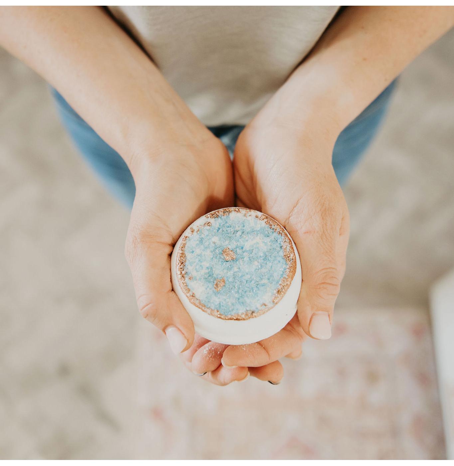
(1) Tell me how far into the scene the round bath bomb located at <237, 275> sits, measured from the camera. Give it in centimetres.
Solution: 34.1 centimetres
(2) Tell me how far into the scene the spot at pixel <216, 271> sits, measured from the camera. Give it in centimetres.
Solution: 34.3 centimetres
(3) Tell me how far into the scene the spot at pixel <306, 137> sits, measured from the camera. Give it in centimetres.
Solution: 36.8 centimetres
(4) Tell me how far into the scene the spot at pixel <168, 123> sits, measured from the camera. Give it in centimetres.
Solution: 37.5 centimetres
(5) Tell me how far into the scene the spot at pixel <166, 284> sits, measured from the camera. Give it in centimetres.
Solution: 34.3 centimetres
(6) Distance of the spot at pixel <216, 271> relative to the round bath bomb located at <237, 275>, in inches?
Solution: 0.4 inches
